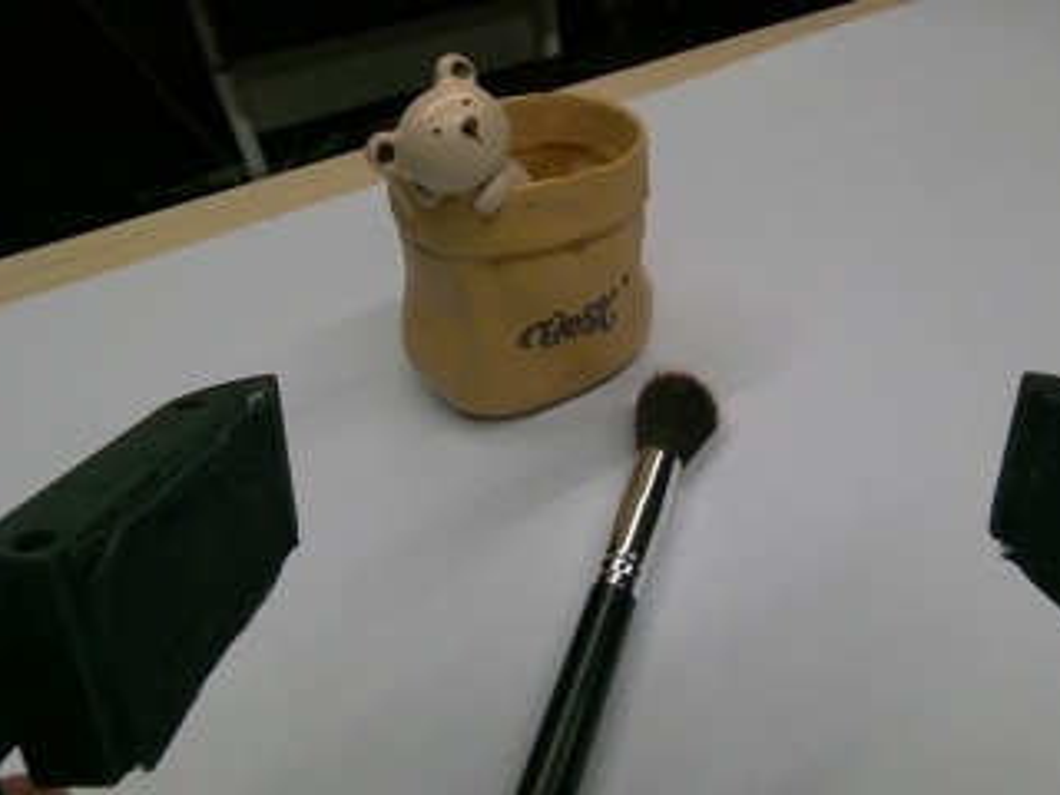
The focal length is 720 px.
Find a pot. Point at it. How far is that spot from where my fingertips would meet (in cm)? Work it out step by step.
Where the fingertips would meet: pixel (657, 410), depth ≈ 11.2 cm
Pot: pixel (525, 273), depth ≈ 19.8 cm
Ahead = object depth - fingertip depth = 19.8 - 11.2 = 8.6 cm
Right of the fingertips ≈ -2.9 cm
Down from the fingertips ≈ -3.6 cm
Total distance = √(ahead² + right² + down²) = √(8.6² + (-2.9)² + (-3.6)²) = 9.8 cm
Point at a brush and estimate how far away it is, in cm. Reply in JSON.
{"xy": [614, 564], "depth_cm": 17.5}
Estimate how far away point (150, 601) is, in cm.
6.5
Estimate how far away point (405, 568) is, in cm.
19.0
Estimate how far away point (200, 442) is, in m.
0.074
